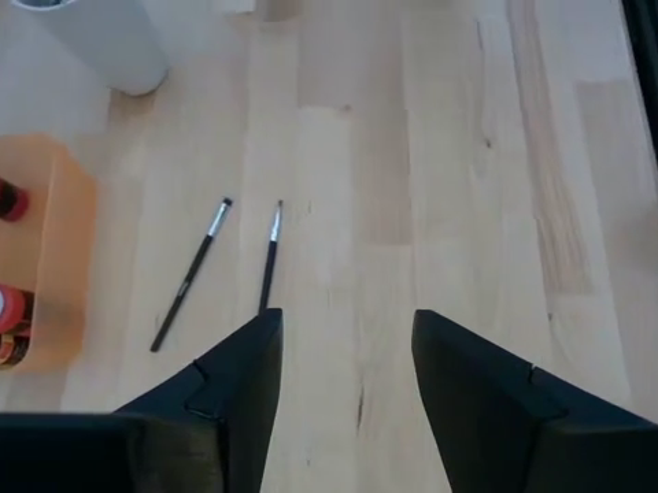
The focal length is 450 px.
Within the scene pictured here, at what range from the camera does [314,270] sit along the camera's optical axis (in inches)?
13.96

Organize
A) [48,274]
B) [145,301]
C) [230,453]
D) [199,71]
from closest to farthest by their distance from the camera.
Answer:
[230,453], [48,274], [145,301], [199,71]

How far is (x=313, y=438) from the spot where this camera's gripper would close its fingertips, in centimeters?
24.2

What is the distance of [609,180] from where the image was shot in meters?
0.356

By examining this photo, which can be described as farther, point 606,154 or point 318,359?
point 606,154

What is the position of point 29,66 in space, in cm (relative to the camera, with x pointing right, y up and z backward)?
(-31.1, 18.7, -44.1)

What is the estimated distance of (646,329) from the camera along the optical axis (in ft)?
1.060

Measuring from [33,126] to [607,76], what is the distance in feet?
1.724

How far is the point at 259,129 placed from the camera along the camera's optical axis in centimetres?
39.5

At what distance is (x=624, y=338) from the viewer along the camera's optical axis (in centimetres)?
32.3

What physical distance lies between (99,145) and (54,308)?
0.552 ft

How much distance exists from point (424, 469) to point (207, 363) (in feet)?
0.933

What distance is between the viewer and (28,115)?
1.389 feet

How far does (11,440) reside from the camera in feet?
0.110

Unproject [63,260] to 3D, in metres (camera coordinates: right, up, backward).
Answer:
(-0.207, -0.011, -0.334)

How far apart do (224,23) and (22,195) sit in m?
0.251

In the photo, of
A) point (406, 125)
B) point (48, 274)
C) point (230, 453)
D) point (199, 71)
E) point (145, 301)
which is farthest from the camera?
point (199, 71)

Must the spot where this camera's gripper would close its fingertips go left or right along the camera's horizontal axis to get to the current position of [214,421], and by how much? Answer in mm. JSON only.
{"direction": "left", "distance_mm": 19}

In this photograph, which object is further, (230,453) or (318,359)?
(318,359)

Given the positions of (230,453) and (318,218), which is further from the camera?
(318,218)

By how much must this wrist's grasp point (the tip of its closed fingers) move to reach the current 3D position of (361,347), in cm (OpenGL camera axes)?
(1.9, -5.6, -22.5)

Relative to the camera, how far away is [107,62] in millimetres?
361

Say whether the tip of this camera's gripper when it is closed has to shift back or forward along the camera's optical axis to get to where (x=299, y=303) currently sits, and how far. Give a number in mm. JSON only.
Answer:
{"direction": "forward", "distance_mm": 239}

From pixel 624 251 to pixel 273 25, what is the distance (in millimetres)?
360

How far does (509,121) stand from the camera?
37.7 centimetres

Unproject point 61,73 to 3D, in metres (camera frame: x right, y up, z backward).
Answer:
(-0.273, 0.176, -0.435)

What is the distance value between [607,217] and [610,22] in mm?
181
